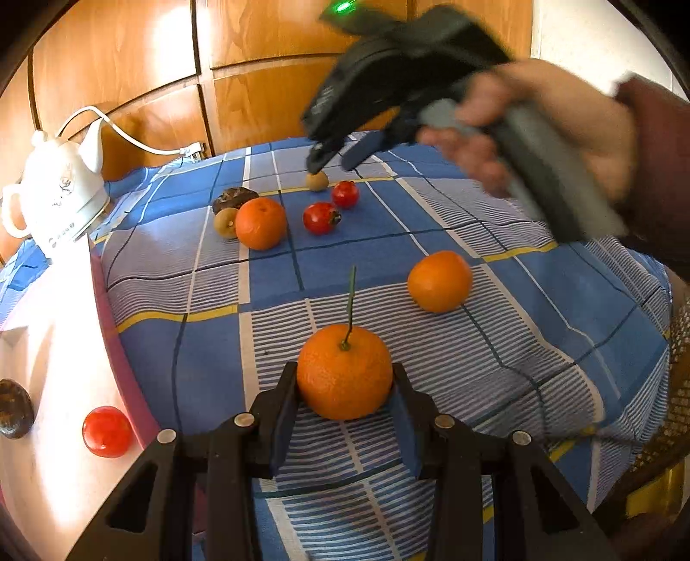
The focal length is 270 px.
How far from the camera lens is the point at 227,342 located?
13.5 centimetres

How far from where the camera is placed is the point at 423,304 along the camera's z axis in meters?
0.145

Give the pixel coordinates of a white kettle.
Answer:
(56, 202)

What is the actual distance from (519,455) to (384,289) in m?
0.126

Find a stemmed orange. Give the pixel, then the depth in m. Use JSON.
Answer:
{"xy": [345, 370], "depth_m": 0.095}

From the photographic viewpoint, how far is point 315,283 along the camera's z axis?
0.554 ft

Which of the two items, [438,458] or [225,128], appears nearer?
[438,458]

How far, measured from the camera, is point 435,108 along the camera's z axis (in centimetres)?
11.0

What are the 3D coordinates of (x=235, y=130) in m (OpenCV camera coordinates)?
(-0.194, -0.307, 0.377)

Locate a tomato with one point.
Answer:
(106, 430)

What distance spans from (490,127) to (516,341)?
0.121 metres

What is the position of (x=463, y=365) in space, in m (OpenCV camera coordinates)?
(0.064, 0.034, 0.128)

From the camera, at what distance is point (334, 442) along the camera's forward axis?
0.101 metres

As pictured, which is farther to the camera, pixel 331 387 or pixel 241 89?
pixel 241 89

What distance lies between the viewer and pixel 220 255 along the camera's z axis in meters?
0.188

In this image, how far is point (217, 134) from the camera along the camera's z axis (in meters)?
0.372

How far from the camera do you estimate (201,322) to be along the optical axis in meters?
0.143

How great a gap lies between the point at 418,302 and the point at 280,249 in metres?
0.109

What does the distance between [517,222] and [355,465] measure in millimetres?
275

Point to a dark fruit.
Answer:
(13,414)

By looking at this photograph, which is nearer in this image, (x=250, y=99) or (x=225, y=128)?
(x=250, y=99)
